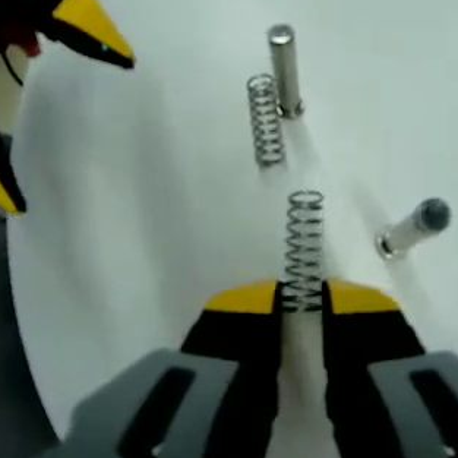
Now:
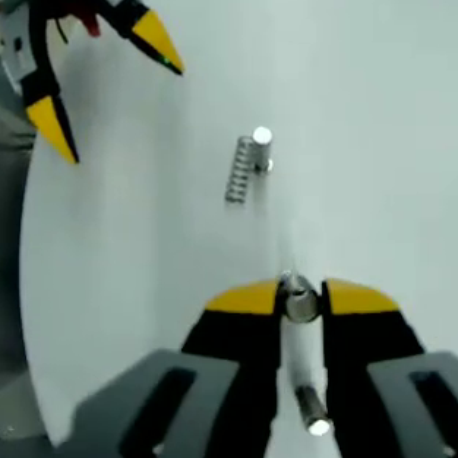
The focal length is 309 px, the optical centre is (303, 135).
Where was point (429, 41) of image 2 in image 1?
out of view
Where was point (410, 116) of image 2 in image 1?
[430, 9]
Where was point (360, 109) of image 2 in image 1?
[375, 16]
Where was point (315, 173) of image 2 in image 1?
[359, 93]
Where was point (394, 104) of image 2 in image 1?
[407, 3]
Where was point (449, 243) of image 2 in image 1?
out of view
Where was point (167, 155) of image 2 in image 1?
[163, 144]
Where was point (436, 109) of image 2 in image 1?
out of view
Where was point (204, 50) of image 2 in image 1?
[173, 26]
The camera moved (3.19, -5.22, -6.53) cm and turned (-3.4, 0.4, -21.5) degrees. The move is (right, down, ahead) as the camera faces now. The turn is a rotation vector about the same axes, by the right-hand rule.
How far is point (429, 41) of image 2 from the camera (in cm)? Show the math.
In image 1: out of view, so can't triangulate
Depth ≈ 32.8 cm
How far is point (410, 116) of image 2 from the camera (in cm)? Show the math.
In image 1: (430, 9)
Lens distortion: too large to triangulate
Depth ≈ 28.0 cm
